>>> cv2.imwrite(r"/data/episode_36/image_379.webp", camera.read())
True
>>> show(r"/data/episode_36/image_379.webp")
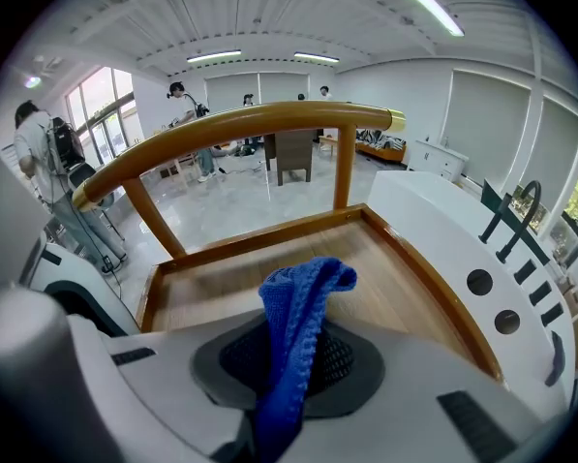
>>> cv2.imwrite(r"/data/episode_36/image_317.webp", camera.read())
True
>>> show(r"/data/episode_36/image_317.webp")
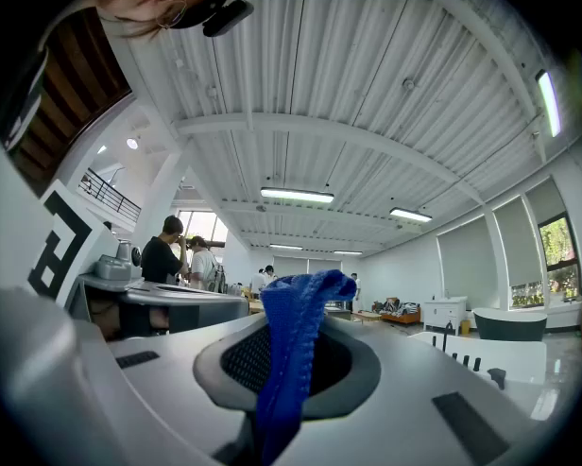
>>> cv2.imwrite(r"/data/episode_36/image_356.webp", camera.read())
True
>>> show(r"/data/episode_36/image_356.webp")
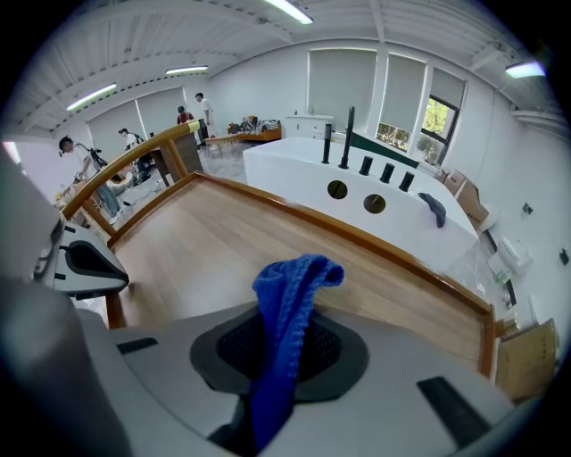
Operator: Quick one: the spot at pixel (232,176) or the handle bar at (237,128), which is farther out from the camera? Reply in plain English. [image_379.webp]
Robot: Between the handle bar at (237,128) and the spot at pixel (232,176), the more distant from the lens is the spot at pixel (232,176).
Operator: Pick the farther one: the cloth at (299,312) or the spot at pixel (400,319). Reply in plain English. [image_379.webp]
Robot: Seen from the camera, of the cloth at (299,312) and the spot at pixel (400,319) the further one is the spot at pixel (400,319).
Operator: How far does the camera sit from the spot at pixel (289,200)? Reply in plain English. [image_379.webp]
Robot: Looking through the camera, the spot at pixel (289,200) is about 63.1in away.
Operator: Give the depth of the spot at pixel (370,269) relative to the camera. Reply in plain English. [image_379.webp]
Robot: The range from the camera to the spot at pixel (370,269) is 5.3in.
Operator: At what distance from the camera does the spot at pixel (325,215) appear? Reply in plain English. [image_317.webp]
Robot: The depth of the spot at pixel (325,215) is 124.8in.
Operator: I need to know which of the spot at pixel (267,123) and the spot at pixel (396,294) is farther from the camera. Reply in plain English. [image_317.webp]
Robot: Comparing how far the spot at pixel (267,123) and the spot at pixel (396,294) are from the camera, the farther is the spot at pixel (396,294).
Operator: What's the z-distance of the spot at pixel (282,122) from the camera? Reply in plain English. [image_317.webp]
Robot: The camera's distance to the spot at pixel (282,122) comes out to 52.8in.
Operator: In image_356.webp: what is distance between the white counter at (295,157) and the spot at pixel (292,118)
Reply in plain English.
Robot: The distance separating the white counter at (295,157) and the spot at pixel (292,118) is roughly 116.8in.
